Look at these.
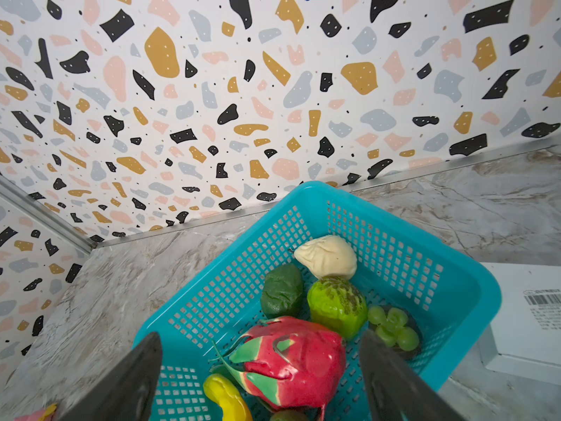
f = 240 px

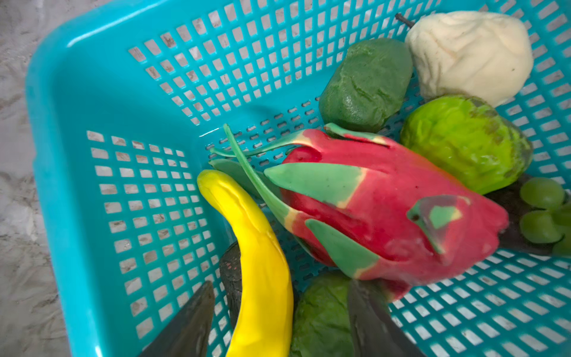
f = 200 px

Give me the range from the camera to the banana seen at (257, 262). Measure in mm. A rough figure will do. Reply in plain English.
That's 124 millimetres.
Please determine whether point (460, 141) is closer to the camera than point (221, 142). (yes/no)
Yes.
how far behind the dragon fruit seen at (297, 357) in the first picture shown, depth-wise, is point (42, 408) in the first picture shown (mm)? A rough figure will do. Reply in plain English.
Point (42, 408) in the first picture shown sits 169 millimetres further back.
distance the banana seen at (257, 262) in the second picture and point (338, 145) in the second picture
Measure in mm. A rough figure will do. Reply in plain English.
They're about 86 millimetres apart.
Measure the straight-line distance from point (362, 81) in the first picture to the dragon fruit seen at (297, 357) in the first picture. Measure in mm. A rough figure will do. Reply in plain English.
Around 382 millimetres, point to point.
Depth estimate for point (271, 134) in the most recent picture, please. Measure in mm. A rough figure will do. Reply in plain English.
Its depth is about 201 millimetres.
